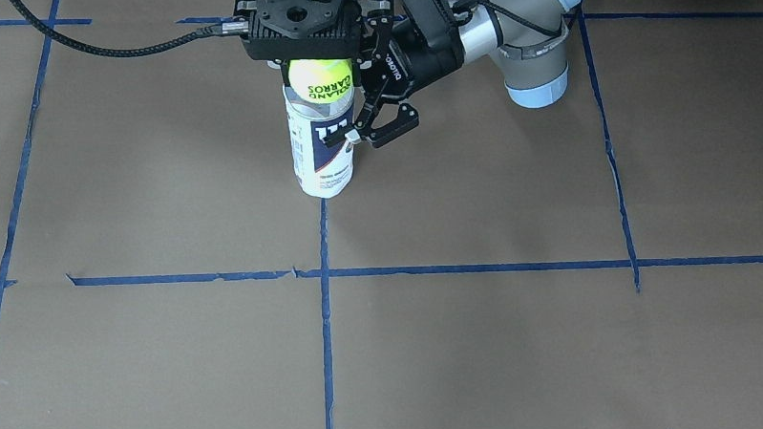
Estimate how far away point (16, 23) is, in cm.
97.0
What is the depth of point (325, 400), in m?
0.772
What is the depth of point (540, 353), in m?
0.809
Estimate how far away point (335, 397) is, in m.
0.776
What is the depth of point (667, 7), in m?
1.035
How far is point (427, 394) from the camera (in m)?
0.781
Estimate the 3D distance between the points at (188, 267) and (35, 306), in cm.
18.6
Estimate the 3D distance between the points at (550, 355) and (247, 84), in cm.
54.9
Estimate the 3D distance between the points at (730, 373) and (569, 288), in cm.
21.3
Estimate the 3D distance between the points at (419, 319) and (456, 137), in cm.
26.7
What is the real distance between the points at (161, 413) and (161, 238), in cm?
21.5
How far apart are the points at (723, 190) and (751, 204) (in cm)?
4.0
